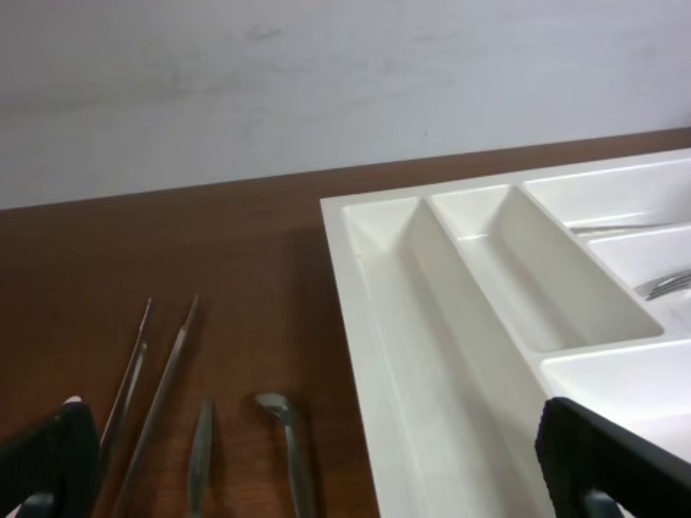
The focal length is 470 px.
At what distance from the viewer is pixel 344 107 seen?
0.57 metres

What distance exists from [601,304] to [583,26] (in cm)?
40.2

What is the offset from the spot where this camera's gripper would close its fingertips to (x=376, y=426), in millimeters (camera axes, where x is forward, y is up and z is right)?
(127, -46, 20)

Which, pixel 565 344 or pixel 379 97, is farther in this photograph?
pixel 379 97

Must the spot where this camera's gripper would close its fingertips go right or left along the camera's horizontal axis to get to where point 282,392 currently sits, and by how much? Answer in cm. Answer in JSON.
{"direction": "left", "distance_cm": 3.6}

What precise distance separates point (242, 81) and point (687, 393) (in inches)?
19.93

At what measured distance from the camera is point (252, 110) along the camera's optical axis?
56.3cm

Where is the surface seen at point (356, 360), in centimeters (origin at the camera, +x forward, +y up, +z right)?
(26.0, -5.6, 0.5)

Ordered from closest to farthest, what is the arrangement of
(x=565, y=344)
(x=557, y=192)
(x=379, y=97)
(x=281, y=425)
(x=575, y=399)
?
(x=575, y=399) < (x=281, y=425) < (x=565, y=344) < (x=557, y=192) < (x=379, y=97)

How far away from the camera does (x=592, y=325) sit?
320 millimetres

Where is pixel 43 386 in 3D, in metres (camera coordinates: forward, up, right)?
(0.324, -0.092, -0.219)

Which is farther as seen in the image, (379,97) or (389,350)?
(379,97)

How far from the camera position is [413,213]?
42.0 cm

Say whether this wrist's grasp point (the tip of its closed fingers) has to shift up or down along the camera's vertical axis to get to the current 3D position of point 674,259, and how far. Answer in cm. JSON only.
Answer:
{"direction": "up", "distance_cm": 3.3}

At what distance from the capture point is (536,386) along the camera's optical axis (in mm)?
246

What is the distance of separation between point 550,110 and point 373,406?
1.688 ft

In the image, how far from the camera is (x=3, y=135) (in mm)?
541

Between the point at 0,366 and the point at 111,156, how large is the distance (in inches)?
12.20

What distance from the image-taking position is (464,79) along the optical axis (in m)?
0.57

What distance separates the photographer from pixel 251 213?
52.2 cm

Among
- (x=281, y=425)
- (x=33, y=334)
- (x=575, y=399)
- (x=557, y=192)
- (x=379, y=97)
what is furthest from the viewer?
(x=379, y=97)

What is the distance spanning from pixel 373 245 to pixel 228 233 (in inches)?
6.32

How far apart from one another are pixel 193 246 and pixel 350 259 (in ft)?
0.67

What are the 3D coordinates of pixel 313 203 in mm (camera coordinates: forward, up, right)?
(530, 63, -38)

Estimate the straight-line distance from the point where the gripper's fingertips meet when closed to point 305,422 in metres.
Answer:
0.20

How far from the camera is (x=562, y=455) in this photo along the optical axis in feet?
0.29

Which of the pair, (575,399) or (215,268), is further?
(215,268)
